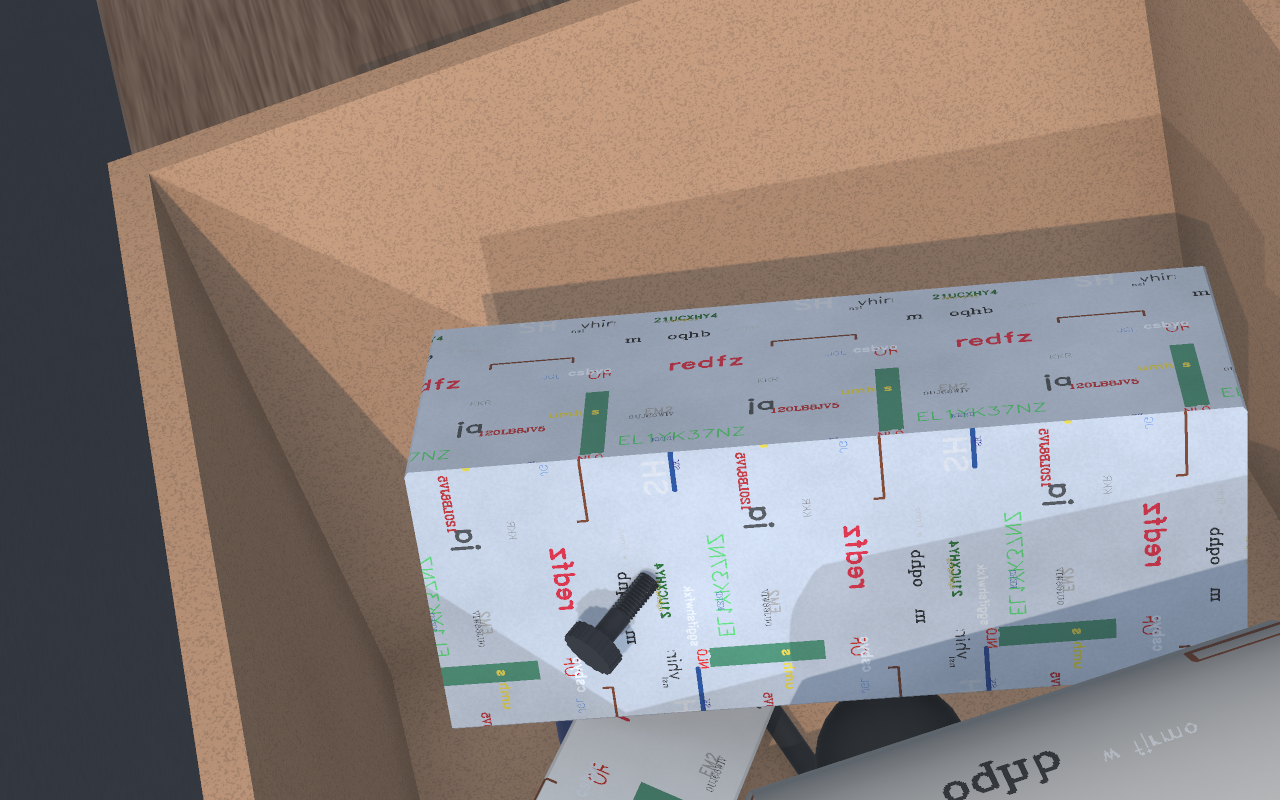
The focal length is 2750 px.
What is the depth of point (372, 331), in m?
0.796
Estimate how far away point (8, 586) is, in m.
2.122
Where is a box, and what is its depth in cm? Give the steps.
Pixel: (832, 496)
Opposite edges: (415, 535), (1246, 466)
Size in the image = √((1246 − 415)² + (535 − 466)²) = 834 px
Physical size ≈ 20.1 cm
Distance = focal length × physical size / size in the image = 2750 × 20.1 / 834 = 66.3 cm
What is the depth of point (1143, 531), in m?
0.665
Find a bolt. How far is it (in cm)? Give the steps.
Pixel: (609, 627)
Opposite edges: (583, 660), (650, 577)
Size in the image = √((650 − 583)² + (660 − 577)²) = 107 px
Physical size ≈ 2.6 cm
Distance = focal length × physical size / size in the image = 2750 × 2.6 / 107 = 66.8 cm
